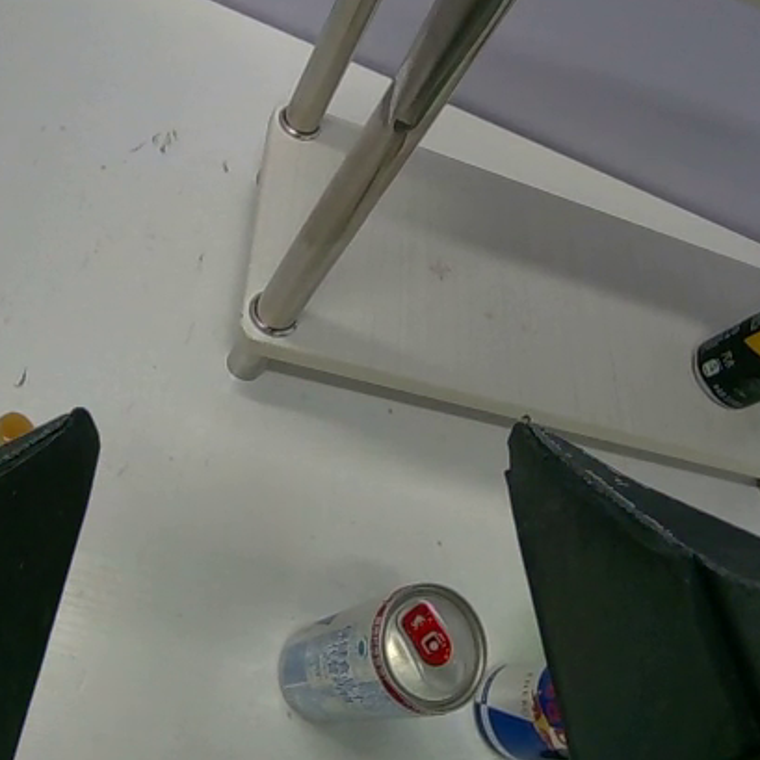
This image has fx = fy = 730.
<question>How broad is the silver can? Tell me briefly.</question>
<answer>The silver can has a width of 5 cm.</answer>
<question>What depth does the camera see the silver can at? Tell me briefly.</question>
<answer>From the lens, the silver can is about 30 cm away.</answer>
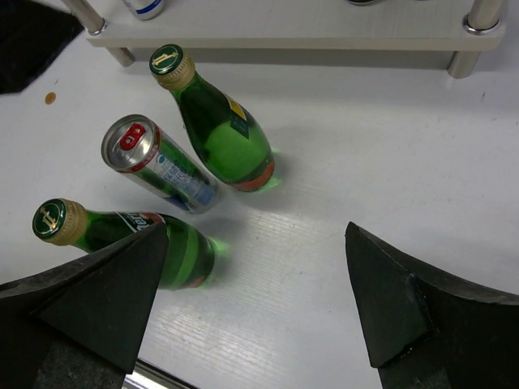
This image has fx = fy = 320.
<question>How broad is the can? Tell me briefly.</question>
<answer>The can has a width of 5 cm.</answer>
<question>What depth does the camera see the can at? Tell me briefly.</question>
<answer>From the lens, the can is about 27 cm away.</answer>
